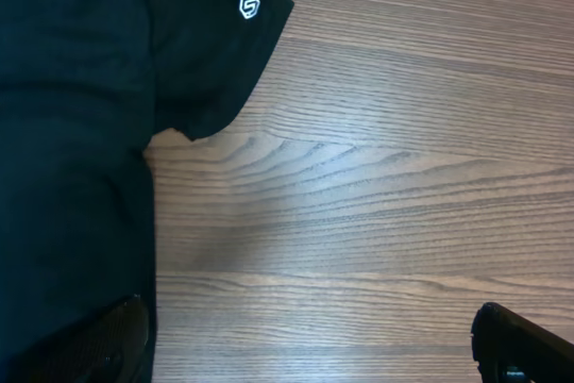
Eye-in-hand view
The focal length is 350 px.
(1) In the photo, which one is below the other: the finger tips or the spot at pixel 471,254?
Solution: The finger tips.
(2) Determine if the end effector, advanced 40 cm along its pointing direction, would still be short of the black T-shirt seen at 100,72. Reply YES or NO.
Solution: NO.
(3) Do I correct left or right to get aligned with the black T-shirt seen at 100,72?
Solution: Left.
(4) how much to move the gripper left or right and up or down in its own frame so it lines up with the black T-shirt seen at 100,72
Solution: 15.9 cm to the left, then 4.0 cm up.
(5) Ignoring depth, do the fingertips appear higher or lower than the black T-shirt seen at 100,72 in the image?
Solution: Lower.
